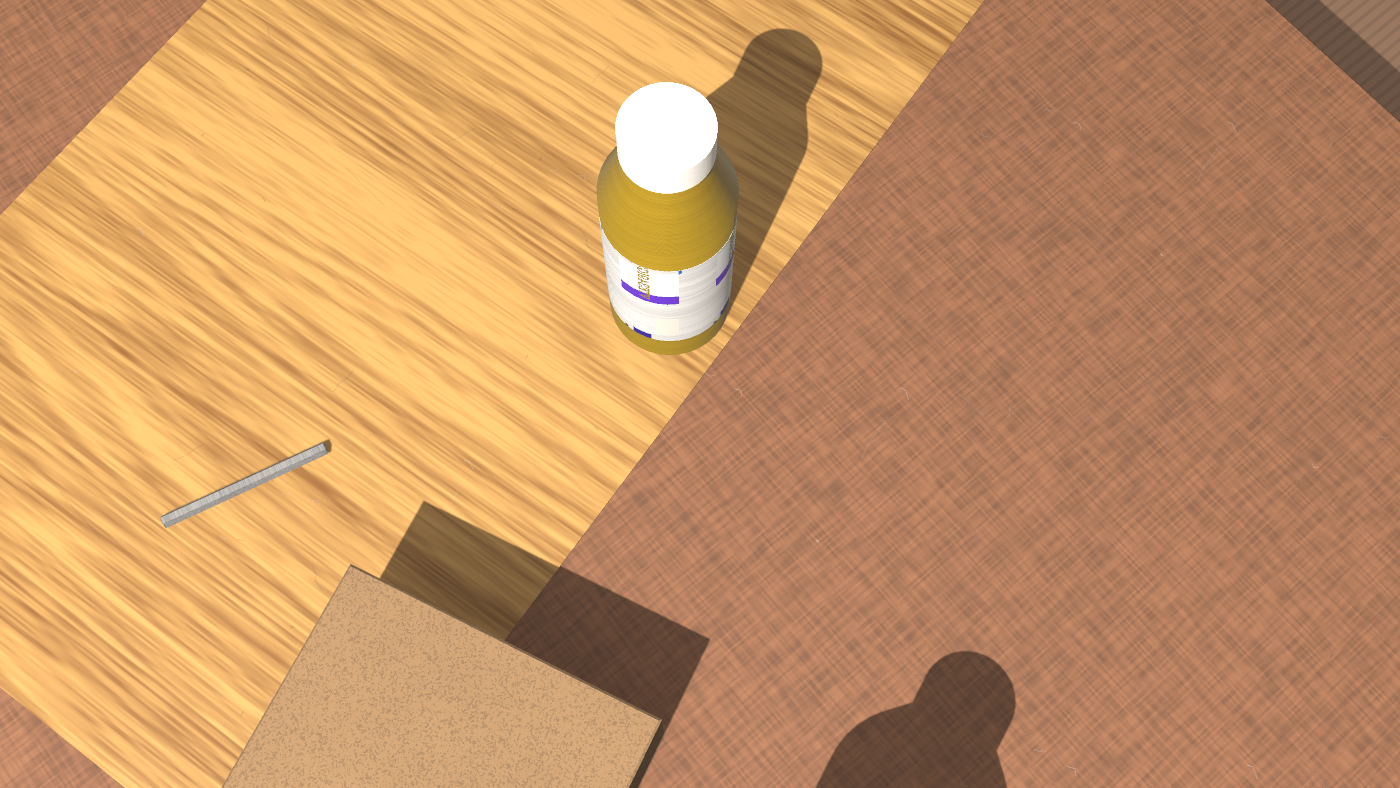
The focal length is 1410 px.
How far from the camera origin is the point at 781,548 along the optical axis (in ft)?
1.66

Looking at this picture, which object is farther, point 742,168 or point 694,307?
point 742,168

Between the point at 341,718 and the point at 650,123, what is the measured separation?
20.5 cm

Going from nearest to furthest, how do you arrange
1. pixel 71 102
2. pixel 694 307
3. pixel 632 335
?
pixel 694 307 < pixel 632 335 < pixel 71 102

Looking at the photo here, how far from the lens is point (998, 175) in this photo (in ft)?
1.82

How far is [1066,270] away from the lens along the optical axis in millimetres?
543

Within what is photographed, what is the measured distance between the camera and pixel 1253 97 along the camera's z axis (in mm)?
568

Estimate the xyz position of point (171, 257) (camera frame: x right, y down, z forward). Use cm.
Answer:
(-20.2, -5.2, 53.9)

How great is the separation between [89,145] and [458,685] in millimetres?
275

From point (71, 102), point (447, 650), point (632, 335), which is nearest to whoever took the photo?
point (447, 650)

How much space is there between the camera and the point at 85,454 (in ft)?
1.69

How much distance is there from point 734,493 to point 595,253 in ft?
0.35

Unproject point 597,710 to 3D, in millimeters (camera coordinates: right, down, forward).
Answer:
(-32, 98, 438)

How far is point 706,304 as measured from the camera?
1.616ft

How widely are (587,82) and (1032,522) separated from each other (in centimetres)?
24.5

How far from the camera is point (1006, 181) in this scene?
555mm

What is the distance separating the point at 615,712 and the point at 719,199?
0.533 feet

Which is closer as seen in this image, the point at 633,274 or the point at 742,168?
the point at 633,274

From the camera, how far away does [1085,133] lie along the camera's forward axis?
22.13 inches

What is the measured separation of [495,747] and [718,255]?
0.17 meters

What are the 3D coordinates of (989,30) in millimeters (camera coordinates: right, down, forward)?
(118, -149, 577)

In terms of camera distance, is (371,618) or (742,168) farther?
(742,168)

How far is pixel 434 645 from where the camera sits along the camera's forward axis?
1.457ft
